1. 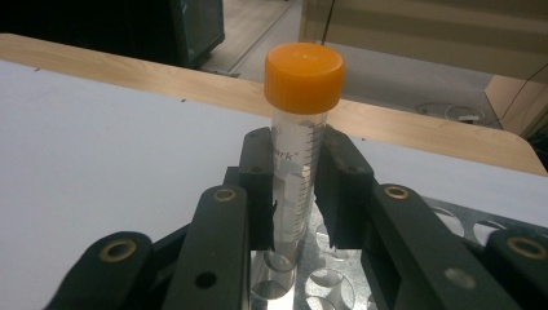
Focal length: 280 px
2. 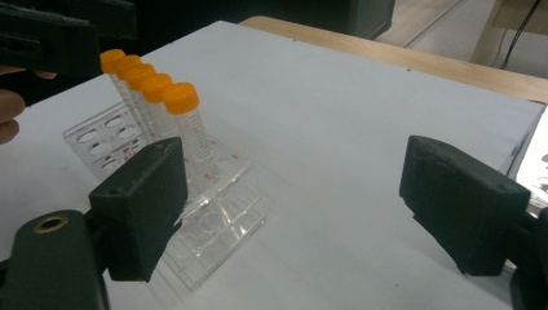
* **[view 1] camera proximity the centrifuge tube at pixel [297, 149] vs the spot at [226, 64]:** centrifuge tube at pixel [297, 149]
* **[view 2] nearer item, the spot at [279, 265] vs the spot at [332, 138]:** spot at [279, 265]
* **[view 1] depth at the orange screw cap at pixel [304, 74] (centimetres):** 6.0
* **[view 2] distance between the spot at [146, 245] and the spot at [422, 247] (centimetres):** 20.6
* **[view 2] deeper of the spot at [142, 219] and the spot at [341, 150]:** spot at [341, 150]
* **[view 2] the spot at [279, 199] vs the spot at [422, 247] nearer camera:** spot at [422, 247]
